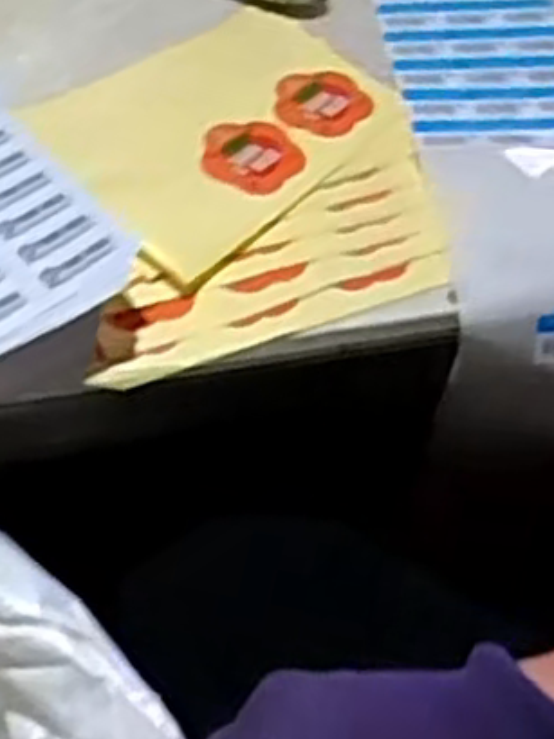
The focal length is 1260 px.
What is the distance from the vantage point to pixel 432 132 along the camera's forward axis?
67.5 centimetres

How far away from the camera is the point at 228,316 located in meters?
0.598

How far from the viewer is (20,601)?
1.816 ft

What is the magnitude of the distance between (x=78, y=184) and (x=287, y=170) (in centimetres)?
11.4

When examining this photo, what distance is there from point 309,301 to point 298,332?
0.018 m

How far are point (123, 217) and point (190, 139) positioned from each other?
75 millimetres

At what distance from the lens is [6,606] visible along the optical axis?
552mm

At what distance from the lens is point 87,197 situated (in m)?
0.594

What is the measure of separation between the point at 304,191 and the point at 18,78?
18.9 cm

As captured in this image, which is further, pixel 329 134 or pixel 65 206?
pixel 329 134

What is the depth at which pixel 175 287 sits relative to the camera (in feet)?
1.981

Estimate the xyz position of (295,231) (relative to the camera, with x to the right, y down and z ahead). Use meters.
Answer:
(0.009, -0.069, 0.629)

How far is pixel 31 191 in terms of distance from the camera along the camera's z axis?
0.591 meters

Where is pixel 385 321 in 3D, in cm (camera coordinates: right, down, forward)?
(5.1, -2.3, 60.5)

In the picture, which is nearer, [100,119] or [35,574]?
[35,574]

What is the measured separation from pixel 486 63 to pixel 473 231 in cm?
14.9

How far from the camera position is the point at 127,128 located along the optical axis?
643 mm

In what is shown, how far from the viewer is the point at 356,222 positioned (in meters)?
0.639

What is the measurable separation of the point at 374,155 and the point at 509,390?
0.458ft

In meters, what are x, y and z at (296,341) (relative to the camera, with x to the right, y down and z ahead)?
(0.009, -0.014, 0.599)
